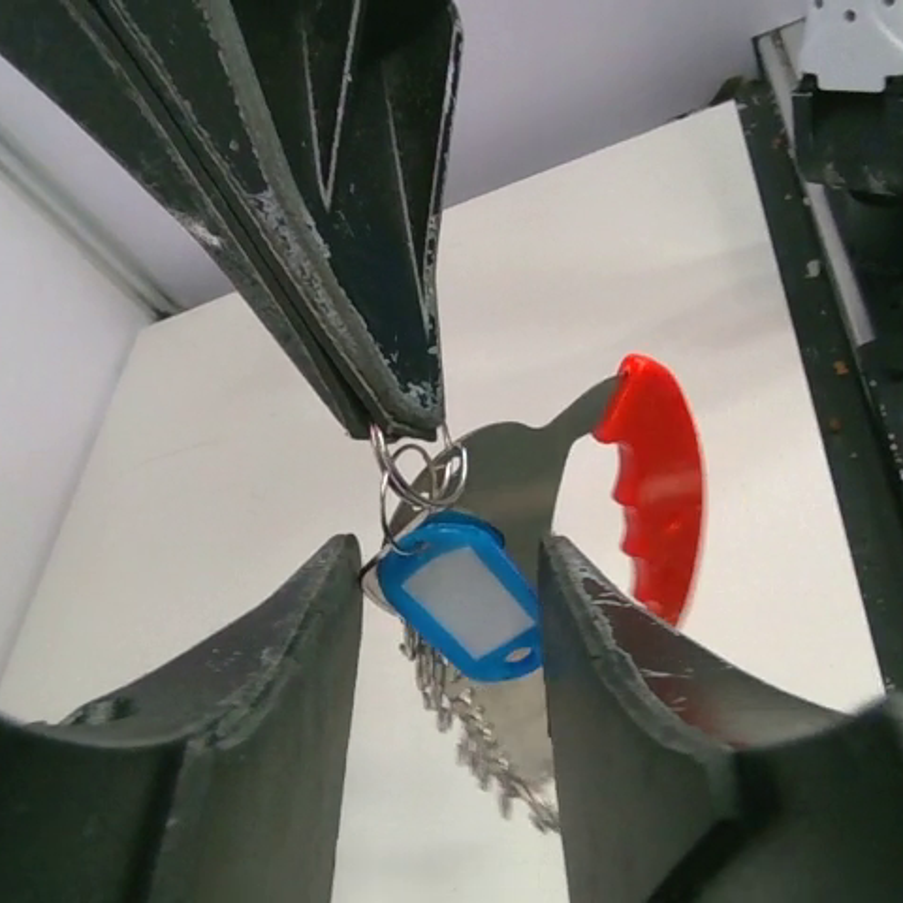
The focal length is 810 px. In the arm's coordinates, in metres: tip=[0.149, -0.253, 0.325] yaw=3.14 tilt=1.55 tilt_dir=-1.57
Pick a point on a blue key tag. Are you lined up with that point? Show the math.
Blue key tag: pixel (450, 582)
Going straight down, the gripper lands at: (449, 550)
Gap right in the image: about 0.003 m
Gap up in the image: about -0.010 m
Image right, in the arm's axes = (cos(yaw), sin(yaw)) = (cos(3.14), sin(3.14)) = (-1.000, 0.002)
Image up, in the arm's axes = (-sin(yaw), cos(yaw)) = (-0.002, -1.000)
Move = gap right * image right + gap up * image up = 0.003 * (-1.000, 0.002) + (-0.010) * (-0.002, -1.000) = (-0.003, 0.010) m
New position = tip + move = (0.149, -0.253) + (-0.003, 0.010) = (0.146, -0.243) m
Distance to move = sqrt((-0.003)^2 + 0.010^2) = 0.010 m
Lined up (within 0.02 m)? 0.010 < 0.02, so yes
